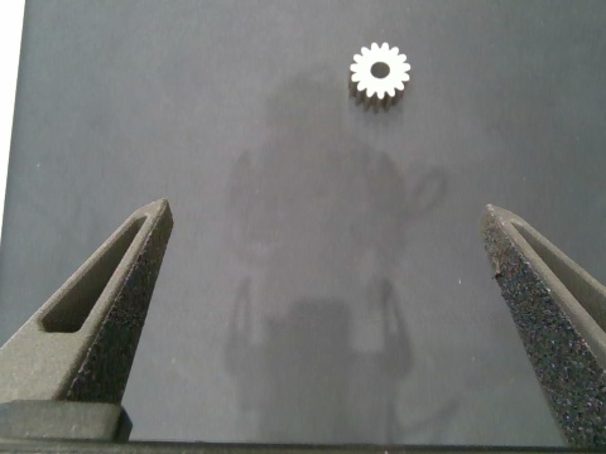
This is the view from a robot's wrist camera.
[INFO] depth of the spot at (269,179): 31.2 centimetres
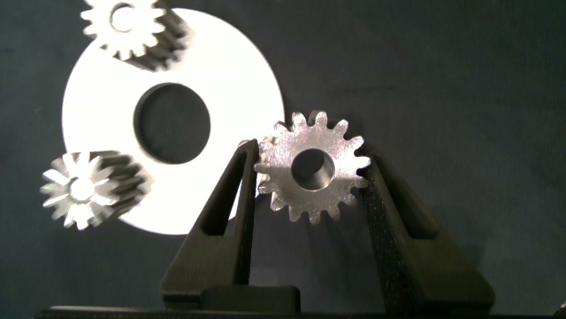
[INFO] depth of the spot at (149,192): 17.7 centimetres
